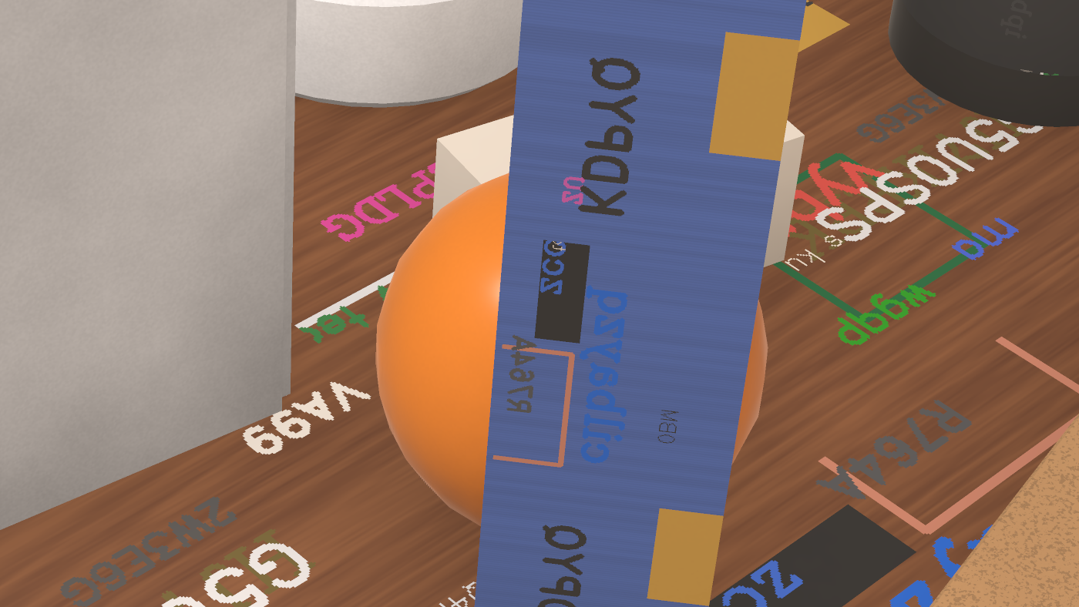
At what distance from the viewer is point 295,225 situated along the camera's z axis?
588 mm

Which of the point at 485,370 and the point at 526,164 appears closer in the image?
the point at 526,164

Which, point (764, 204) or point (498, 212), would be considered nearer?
point (764, 204)

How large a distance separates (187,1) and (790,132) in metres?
0.16

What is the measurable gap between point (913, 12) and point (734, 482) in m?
0.16

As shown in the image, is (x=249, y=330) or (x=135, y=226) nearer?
(x=135, y=226)

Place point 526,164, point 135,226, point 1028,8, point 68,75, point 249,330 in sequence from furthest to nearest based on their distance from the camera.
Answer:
1. point 1028,8
2. point 249,330
3. point 135,226
4. point 68,75
5. point 526,164

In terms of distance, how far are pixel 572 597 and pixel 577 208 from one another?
3.13 inches

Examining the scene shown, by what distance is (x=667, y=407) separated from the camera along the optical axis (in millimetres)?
403

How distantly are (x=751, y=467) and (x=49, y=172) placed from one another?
15.9 centimetres

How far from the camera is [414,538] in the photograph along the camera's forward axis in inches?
20.23

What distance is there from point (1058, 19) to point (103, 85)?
255 mm

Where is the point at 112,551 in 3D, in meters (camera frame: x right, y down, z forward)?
(-0.082, 0.048, 0.505)

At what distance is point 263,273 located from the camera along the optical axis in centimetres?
51.3

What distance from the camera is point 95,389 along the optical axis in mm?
502

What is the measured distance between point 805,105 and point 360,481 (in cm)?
17.3

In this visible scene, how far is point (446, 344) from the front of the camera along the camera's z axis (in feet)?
1.57

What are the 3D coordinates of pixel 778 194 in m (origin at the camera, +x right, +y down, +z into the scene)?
(0.052, -0.024, 0.576)

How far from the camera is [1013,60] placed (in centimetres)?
62.8

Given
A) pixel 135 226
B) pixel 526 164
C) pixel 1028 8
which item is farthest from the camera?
pixel 1028 8

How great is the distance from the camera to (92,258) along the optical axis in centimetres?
48.3

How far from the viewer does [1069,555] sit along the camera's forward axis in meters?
0.49

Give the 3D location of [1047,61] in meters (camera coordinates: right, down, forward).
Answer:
(0.121, -0.058, 0.626)
